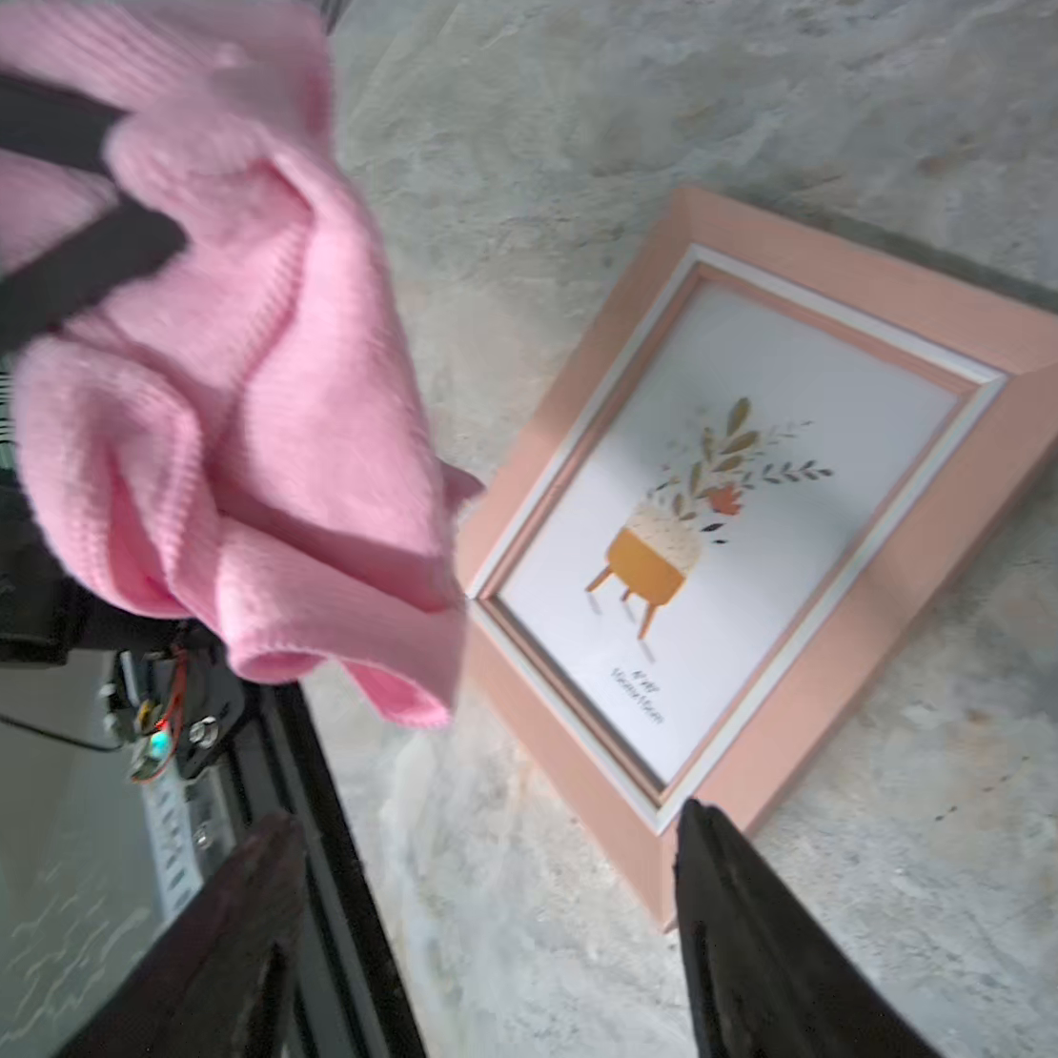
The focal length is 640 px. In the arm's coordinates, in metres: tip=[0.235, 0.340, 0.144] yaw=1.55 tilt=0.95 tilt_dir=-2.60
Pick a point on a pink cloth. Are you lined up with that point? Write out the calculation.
Pink cloth: at (238, 483)
Spot straight below the gripper: (728, 771)
Error right in the image ≈ -0.054 m
Error up in the image ≈ 0.060 m
Image right, in the arm's axes = (cos(yaw), sin(yaw)) = (cos(1.55), sin(1.55)) = (0.021, 1.000)
Image up, in the arm's axes = (-sin(yaw), cos(yaw)) = (-1.000, 0.021)
Move = error right * image right + error up * image up = -0.054 * (0.021, 1.000) + 0.060 * (-1.000, 0.021) = (-0.061, -0.053) m
Goal = tip + move = (0.235, 0.340) + (-0.061, -0.053) = (0.174, 0.287) m
Length of the move = sqrt((-0.061)^2 + (-0.053)^2) = 0.081 m
Lined up (within 0.02 m)? 0.081 >= 0.02, so no
